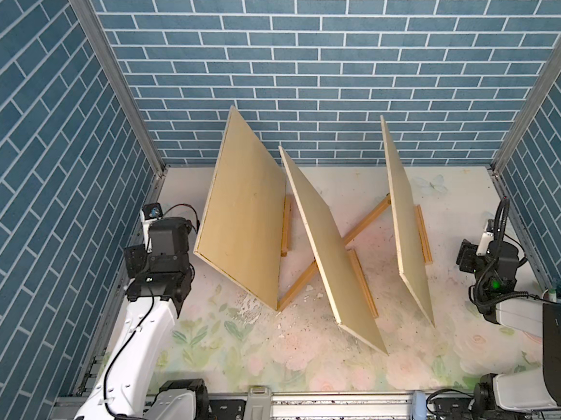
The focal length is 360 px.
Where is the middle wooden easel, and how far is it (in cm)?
(284, 248), 96.6 cm
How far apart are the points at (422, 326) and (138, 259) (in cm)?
67.2
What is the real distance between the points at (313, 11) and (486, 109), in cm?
60.6
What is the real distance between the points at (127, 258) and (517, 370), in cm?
89.0
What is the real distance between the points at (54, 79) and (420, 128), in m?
0.980
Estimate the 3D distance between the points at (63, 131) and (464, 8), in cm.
98.0
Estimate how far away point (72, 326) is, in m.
0.830
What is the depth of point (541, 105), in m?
1.049
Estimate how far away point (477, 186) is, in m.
1.190
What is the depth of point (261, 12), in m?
0.871
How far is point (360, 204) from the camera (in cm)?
114.9
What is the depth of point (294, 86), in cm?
103.6
